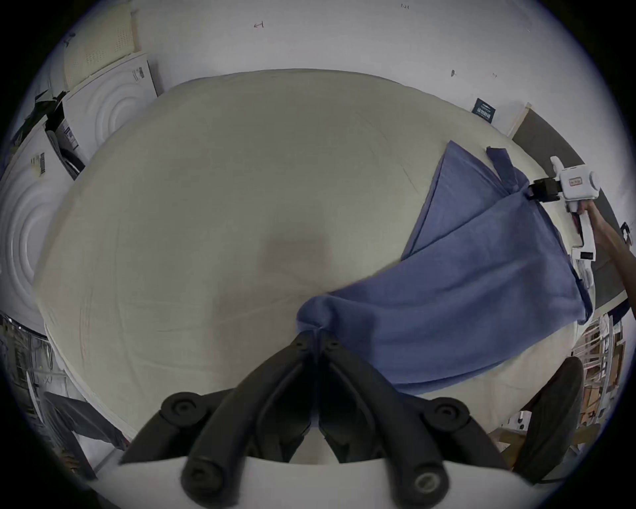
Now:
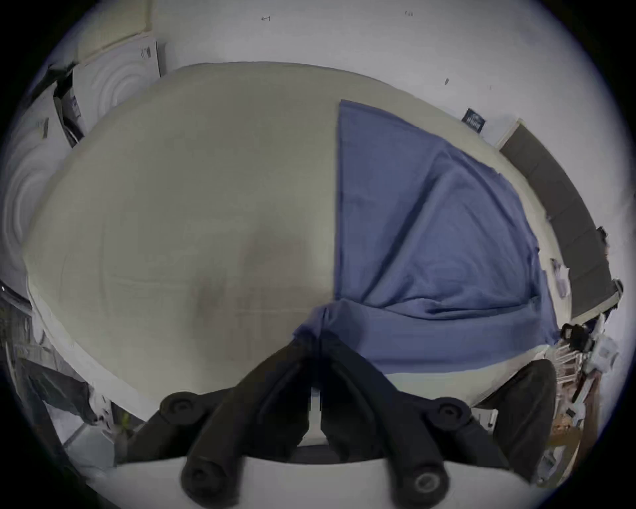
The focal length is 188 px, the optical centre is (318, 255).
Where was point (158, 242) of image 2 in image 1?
[190, 323]
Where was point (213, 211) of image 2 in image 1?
[251, 281]
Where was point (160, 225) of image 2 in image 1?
[186, 301]
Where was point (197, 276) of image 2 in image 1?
[250, 368]
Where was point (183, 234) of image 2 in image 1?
[220, 314]
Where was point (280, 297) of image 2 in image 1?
hidden
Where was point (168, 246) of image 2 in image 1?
[204, 330]
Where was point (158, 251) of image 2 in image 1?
[193, 336]
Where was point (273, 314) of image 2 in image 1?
hidden
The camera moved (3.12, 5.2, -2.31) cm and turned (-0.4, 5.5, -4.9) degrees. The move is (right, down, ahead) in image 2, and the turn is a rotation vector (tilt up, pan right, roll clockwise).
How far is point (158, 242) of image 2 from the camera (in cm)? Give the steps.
Same point in image 1: (190, 323)
Lens distortion: too large to triangulate
Estimated depth ≈ 12.5 cm
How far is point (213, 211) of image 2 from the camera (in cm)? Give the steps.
Same point in image 1: (251, 281)
Lens distortion: too large to triangulate
Estimated depth ≈ 14.7 cm
